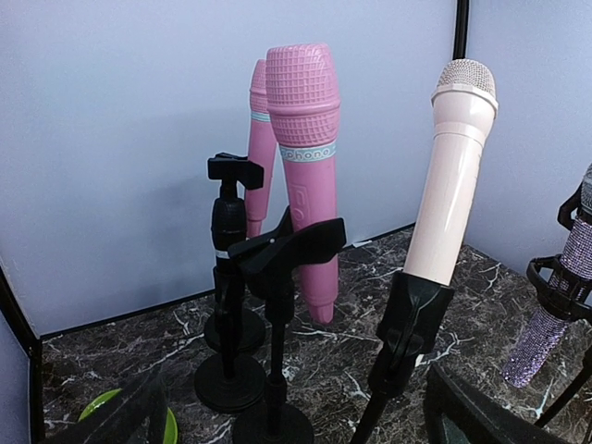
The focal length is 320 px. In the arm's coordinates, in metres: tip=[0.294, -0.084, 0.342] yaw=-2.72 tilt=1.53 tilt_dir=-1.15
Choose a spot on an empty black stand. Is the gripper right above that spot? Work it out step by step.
Empty black stand: pixel (275, 263)
Where the gripper would land: below the picture
Gap right in the picture: about -0.011 m
Gap up in the picture: about 0.115 m
Picture right, in the arm's axes = (cos(yaw), sin(yaw)) = (cos(-2.72), sin(-2.72)) = (-0.912, -0.409)
Picture up, in the arm's axes = (-sin(yaw), cos(yaw)) = (0.409, -0.912)
Move = gap right * picture right + gap up * picture up = -0.011 * (-0.912, -0.409) + 0.115 * (0.409, -0.912) = (0.057, -0.100) m
New position = tip + move = (0.294, -0.084) + (0.057, -0.100) = (0.351, -0.184) m
Distance to move = sqrt(0.057^2 + (-0.100)^2) = 0.115 m
Lined up (within 0.02 m)? 0.115 >= 0.02, so no
